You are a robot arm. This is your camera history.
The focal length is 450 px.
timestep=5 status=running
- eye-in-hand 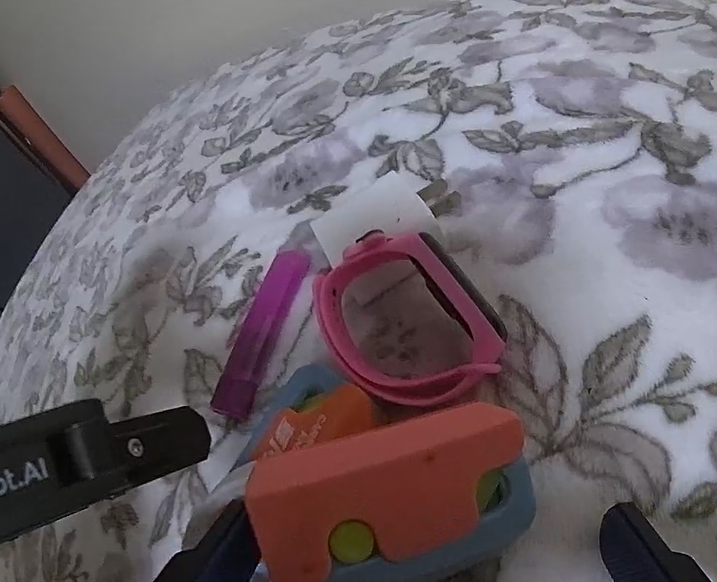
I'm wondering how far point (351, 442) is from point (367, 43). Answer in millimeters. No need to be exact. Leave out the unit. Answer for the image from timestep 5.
384
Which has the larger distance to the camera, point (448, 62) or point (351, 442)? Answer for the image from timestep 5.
point (448, 62)
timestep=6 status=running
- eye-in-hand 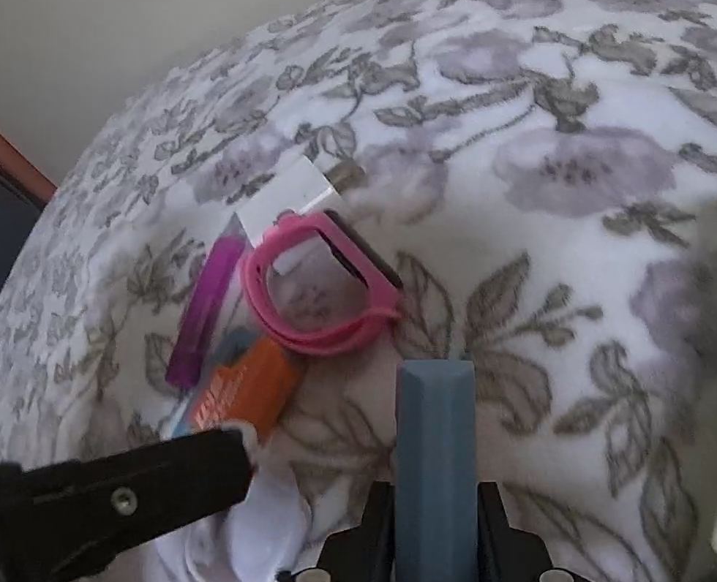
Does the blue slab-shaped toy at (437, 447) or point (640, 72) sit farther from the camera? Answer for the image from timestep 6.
point (640, 72)
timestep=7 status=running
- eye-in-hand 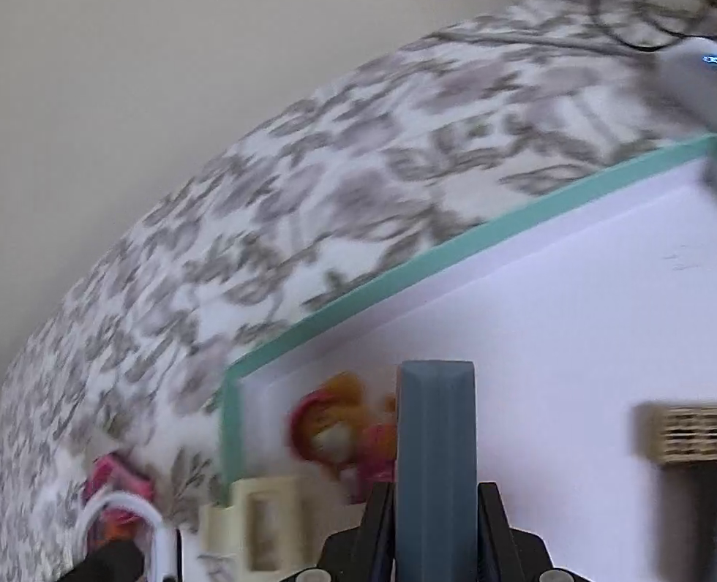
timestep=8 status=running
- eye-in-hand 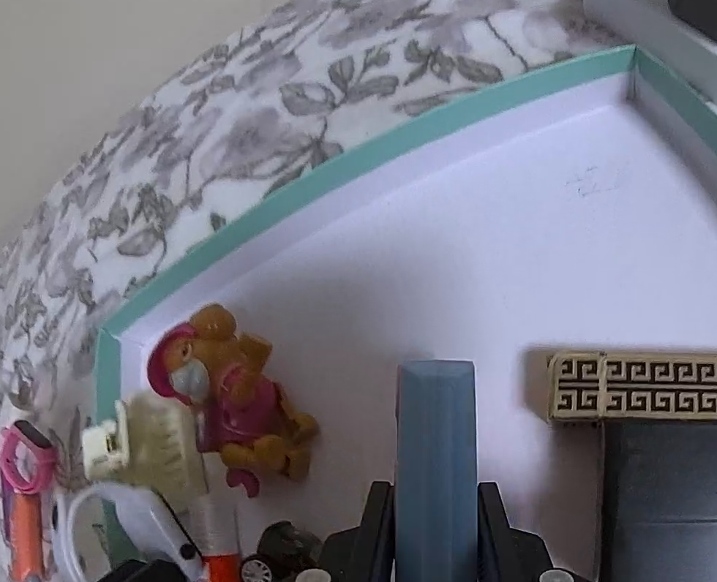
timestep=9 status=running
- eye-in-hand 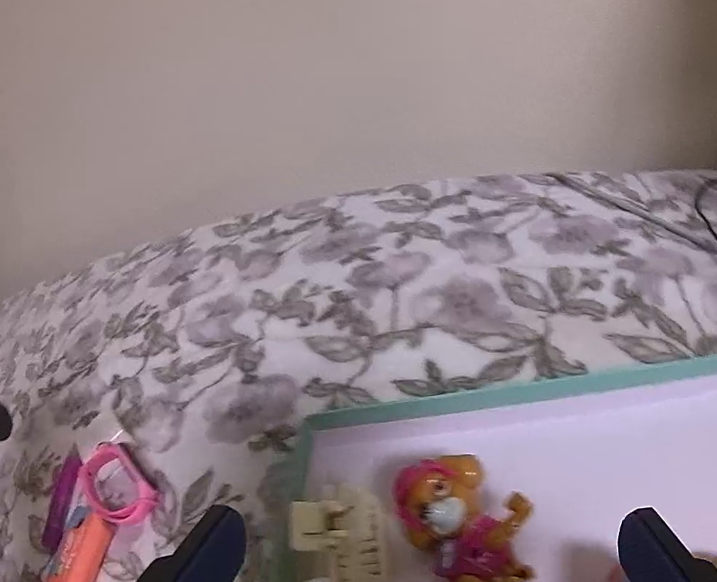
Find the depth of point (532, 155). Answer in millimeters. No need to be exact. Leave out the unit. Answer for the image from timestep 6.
173
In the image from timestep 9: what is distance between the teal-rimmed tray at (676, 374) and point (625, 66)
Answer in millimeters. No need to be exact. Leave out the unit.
368
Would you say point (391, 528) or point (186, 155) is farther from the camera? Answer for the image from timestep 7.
point (186, 155)
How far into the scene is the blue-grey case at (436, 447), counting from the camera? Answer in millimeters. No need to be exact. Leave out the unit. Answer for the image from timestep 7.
96
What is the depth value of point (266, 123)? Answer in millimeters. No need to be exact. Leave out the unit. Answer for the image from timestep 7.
460
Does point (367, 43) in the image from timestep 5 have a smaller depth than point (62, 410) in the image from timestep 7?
yes
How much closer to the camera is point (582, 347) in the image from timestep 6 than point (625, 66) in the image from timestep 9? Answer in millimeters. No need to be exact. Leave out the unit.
258
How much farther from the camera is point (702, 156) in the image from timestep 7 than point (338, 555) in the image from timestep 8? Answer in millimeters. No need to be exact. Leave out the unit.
81
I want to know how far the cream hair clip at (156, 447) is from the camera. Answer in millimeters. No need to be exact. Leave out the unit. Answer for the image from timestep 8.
160
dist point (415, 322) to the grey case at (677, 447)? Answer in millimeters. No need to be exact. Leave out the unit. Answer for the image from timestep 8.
99
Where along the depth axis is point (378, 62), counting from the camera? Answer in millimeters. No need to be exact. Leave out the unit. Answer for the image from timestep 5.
331
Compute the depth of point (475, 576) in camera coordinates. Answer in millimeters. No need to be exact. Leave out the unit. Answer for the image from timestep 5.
102
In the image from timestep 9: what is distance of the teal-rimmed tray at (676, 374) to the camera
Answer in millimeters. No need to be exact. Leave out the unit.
191
